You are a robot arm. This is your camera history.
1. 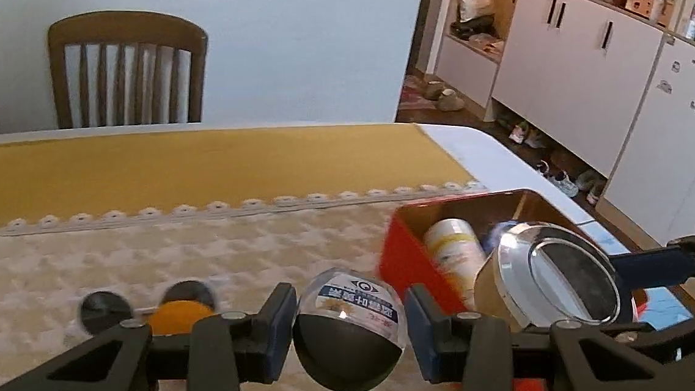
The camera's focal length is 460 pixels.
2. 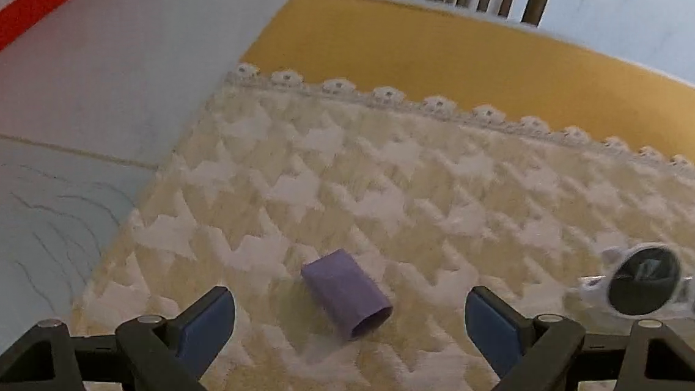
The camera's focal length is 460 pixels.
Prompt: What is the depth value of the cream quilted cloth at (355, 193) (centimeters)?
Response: 23.4 cm

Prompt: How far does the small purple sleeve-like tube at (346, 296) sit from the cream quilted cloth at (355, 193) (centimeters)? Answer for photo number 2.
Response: 7.1 cm

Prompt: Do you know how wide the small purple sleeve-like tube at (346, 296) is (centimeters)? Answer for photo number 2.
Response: 2.2 cm

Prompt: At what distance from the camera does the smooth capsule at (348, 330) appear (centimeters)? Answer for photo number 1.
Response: 13.6 cm

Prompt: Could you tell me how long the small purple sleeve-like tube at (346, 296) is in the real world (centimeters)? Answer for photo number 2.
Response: 3.7 cm

